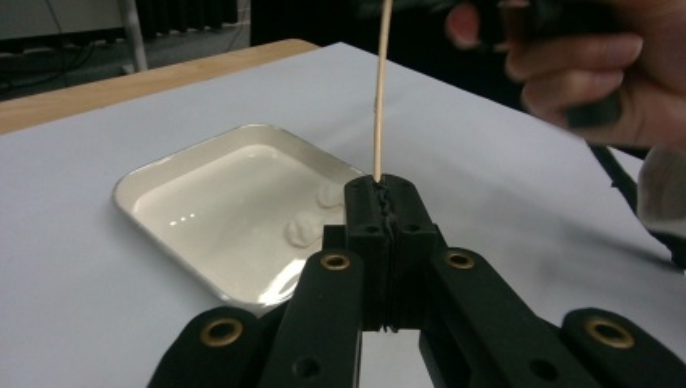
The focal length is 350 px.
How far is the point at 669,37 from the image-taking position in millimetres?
148

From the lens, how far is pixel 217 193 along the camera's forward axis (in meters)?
0.267

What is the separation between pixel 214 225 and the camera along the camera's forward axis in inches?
9.50

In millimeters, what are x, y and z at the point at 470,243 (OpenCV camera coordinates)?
(99, 38, 273)

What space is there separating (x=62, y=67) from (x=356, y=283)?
6.905 feet

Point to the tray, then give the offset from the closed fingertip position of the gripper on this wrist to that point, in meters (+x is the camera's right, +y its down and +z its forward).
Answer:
(154, 173), offset (-0.147, -0.023, 0.142)

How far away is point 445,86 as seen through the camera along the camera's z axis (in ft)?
1.727

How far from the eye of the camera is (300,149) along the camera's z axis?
12.21 inches

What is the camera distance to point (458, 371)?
0.212 feet

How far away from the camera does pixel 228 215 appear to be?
9.86 inches

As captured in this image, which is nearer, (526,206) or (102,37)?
(526,206)

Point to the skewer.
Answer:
(381, 88)

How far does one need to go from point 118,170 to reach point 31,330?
0.429 feet

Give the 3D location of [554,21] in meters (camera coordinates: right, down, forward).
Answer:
(0.091, -0.075, 0.151)

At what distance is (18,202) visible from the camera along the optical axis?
23.0 centimetres

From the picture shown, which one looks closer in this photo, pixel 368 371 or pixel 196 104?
pixel 368 371

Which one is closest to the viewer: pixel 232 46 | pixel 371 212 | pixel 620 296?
pixel 371 212

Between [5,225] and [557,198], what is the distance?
438 mm

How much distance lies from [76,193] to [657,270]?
45.0cm
